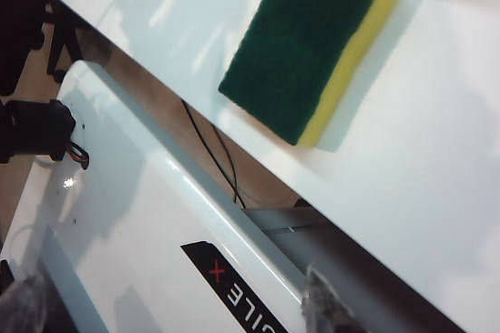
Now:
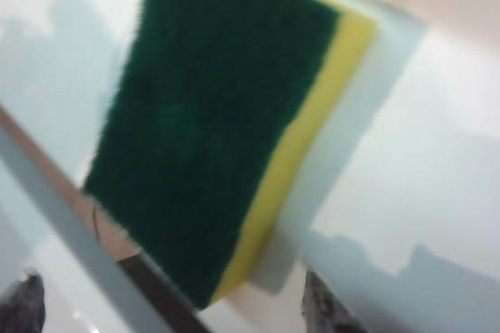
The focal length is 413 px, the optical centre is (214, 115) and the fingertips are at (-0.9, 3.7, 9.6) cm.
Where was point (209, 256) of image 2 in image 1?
[301, 110]
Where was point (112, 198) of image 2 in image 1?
[238, 92]
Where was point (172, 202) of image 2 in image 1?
[279, 88]
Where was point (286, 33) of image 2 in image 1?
out of view
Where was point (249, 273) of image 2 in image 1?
[318, 140]
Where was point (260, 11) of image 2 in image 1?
out of view
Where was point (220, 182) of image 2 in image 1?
[311, 70]
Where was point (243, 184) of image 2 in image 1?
[325, 68]
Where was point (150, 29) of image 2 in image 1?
out of view
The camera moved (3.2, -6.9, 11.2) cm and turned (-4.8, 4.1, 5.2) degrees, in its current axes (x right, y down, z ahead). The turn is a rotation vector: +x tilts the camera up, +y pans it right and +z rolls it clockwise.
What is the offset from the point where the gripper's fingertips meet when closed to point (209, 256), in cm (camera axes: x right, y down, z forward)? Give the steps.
In image 1: (301, 110)
Lens distortion: small
Without the rotation = (301, 110) rotated by (4.8, -4.1, -5.2) degrees = (269, 69)
Shift in y = 69 - 256 = -187 px
Pixels from centre = 69 - 115 = -46 px
Depth = (focal length * move down - pixels from centre * move ahead) / shift = (413 * (-6.9) - (-46) * 11.2) / (-187) = (-2849.7 - (-515.2)) / (-187) = -2334.5 / (-187) = 12.5 cm
Right of the camera = (x - centre x) * depth / focal length = (209 - 214) * 12.5 / 413 = -0.2 cm
Down from the camera = (y - centre y) * depth / focal length = (256 - 115) * 12.5 / 413 = 4.3 cm
Offset = (right, down, depth) - fingertips = (-0.2, 4.3, 12.5) - (-0.9, 3.7, 9.6) = (0.7, 0.6, 2.9) cm
Would closing now pinch that exact spot? no
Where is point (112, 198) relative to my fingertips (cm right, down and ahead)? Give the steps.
In image 1: (238, 92)
Lens distortion: small
Without the rotation = (238, 92) rotated by (4.8, -4.1, -5.2) degrees = (205, 56)
Shift in y = 56 - 198 = -142 px
Pixels from centre = 56 - 115 = -59 px
Depth = (focal length * move down - pixels from centre * move ahead) / shift = (413 * (-6.9) - (-59) * 11.2) / (-142) = (-2849.7 - (-660.8)) / (-142) = -2188.9 / (-142) = 15.4 cm
Right of the camera = (x - centre x) * depth / focal length = (112 - 214) * 15.4 / 413 = -3.8 cm
Down from the camera = (y - centre y) * depth / focal length = (198 - 115) * 15.4 / 413 = 3.1 cm
Offset = (right, down, depth) - fingertips = (-3.8, 3.1, 15.4) - (-0.9, 3.7, 9.6) = (-2.9, -0.6, 5.8) cm
Would closing now pinch that exact spot? no
